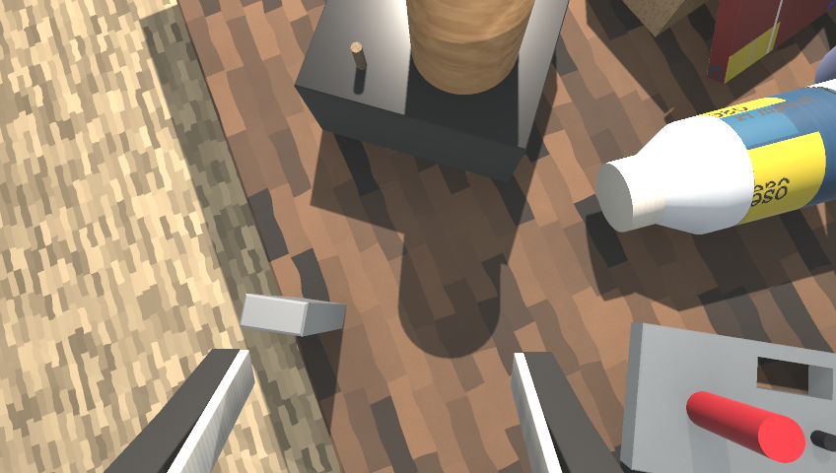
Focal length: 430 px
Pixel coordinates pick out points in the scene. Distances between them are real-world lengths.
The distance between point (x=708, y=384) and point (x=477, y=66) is 160 mm.
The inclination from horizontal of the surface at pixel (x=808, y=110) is 24 deg.
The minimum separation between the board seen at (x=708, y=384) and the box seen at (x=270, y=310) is 130 mm.
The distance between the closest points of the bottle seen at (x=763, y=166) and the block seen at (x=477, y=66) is 34 mm.
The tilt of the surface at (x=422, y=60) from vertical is 0 deg.
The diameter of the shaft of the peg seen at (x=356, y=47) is 4 mm.
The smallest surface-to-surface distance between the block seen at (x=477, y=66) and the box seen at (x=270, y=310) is 79 mm.
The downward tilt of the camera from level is 80 deg.
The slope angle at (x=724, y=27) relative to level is 90 deg.
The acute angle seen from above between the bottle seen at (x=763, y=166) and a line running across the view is 15 deg.
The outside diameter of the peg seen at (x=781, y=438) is 14 mm.
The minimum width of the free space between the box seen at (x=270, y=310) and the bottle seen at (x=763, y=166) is 124 mm.
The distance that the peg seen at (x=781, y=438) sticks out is 41 mm.
